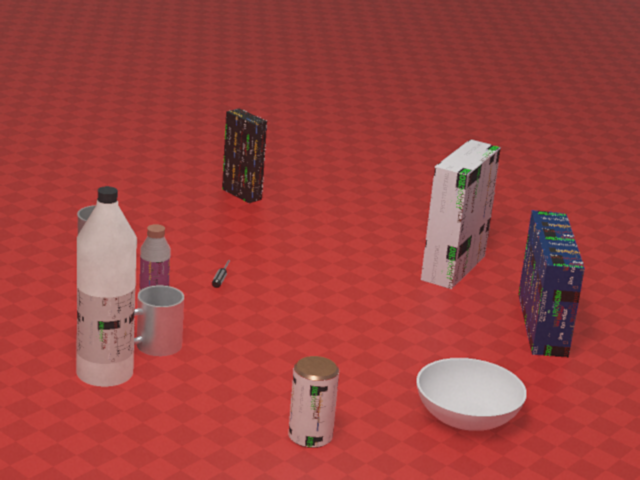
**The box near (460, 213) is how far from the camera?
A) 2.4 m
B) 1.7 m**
A

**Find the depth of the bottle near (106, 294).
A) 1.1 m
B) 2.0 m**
B

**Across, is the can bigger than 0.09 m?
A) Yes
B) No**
B

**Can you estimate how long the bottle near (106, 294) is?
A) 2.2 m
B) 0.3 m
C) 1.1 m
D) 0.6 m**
B

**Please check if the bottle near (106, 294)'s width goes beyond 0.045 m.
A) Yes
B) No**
A

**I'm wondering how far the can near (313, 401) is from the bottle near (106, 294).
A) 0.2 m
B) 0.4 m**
B

